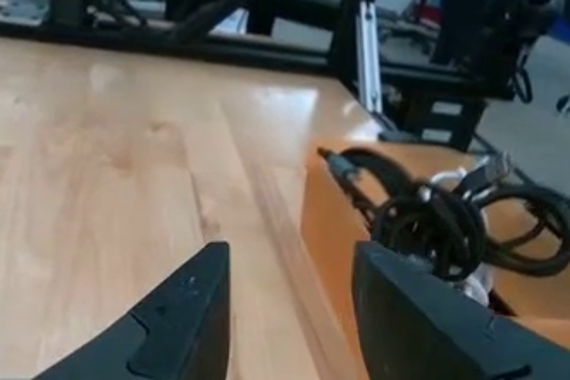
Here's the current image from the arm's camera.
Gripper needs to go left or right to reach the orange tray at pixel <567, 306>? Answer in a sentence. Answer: To center on the orange tray at pixel <567, 306>, the arm must translate right.
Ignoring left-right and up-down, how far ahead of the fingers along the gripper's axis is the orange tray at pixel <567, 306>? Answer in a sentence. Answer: Counting only the direction the gripper points, the orange tray at pixel <567, 306> is ahead of the jaw tips by 14.7 cm.
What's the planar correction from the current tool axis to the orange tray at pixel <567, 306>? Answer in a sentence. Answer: The in-plane displacement from the gripper axis to the orange tray at pixel <567, 306> amounts to 15.8 cm to the right and 10.3 cm down.
